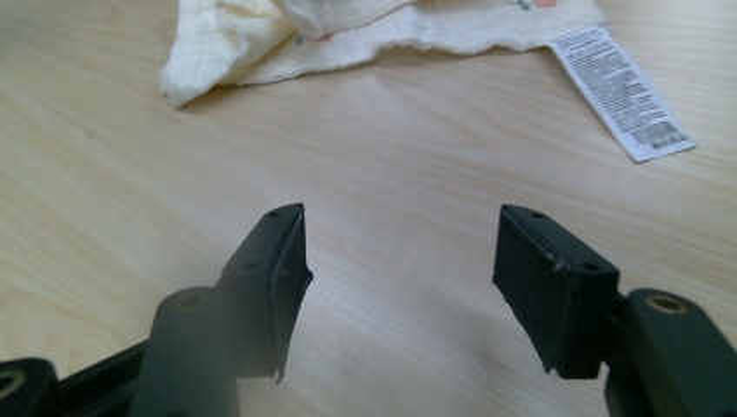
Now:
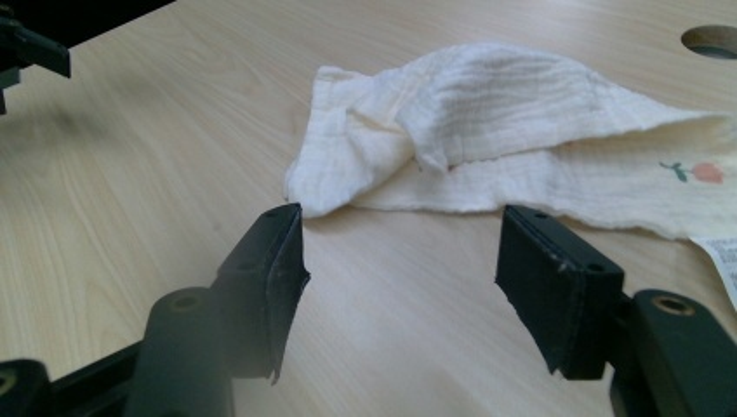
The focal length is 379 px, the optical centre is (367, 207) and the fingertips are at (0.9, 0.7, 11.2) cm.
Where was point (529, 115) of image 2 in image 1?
out of view
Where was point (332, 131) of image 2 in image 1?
[205, 30]
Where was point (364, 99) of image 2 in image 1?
out of view
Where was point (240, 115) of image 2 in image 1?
[103, 40]
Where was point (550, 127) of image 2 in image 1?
out of view
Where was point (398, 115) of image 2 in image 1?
out of view
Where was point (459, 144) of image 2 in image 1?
[331, 11]
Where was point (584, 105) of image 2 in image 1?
out of view
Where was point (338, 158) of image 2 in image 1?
[214, 51]
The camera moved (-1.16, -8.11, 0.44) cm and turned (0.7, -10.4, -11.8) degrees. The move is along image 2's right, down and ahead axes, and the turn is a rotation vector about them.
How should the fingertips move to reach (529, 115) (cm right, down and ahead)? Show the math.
In image 1: out of view, so can't triangulate
Depth: about 23.7 cm
Right of the camera = (x - centre x) * depth / focal length = (529 - 367) * 23.7 / 379 = 10.1 cm
Down from the camera = (y - centre y) * depth / focal length = (115 - 207) * 23.7 / 379 = -5.8 cm
Offset = (right, down, depth) - fingertips = (10.1, -5.8, 23.7) - (0.9, 0.7, 11.2) = (9.2, -6.5, 12.5) cm
Would closing now pinch that exact spot? no
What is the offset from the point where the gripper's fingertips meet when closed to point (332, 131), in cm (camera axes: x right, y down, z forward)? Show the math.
In image 1: (205, 30)
Lens distortion: small
Corrected for the turn = (205, 30) rotated by (-0.7, 10.4, 11.8) degrees = (318, 23)
Disparity in y = 23 - 131 = -108 px
Pixels from centre = 23 - 207 = -184 px
Depth = (focal length * move down - pixels from centre * move ahead) / disparity = (379 * (-8.11) - (-184) * 0.44) / (-108) = (-3073.69 - (-80.96)) / (-108) = -2992.73 / (-108) = 27.7 cm
Right of the camera = (x - centre x) * depth / focal length = (332 - 367) * 27.7 / 379 = -2.6 cm
Down from the camera = (y - centre y) * depth / focal length = (131 - 207) * 27.7 / 379 = -5.6 cm
Offset = (right, down, depth) - fingertips = (-2.6, -5.6, 27.7) - (0.9, 0.7, 11.2) = (-3.5, -6.3, 16.5) cm
Would closing now pinch that exact spot? no
